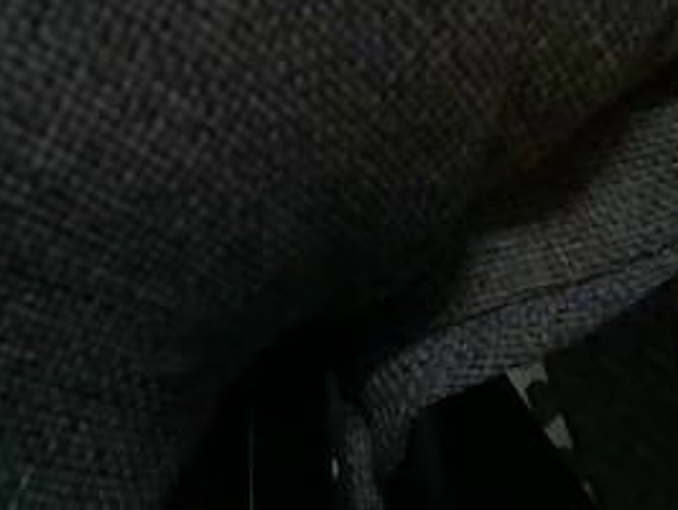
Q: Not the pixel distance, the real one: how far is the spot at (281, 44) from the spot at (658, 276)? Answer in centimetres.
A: 5 centimetres
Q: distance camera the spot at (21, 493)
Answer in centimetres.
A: 6 centimetres
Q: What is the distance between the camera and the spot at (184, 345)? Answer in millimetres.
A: 65 millimetres
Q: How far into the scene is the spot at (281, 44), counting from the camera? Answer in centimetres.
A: 6 centimetres
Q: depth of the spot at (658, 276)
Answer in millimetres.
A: 87 millimetres
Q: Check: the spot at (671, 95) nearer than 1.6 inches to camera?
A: no
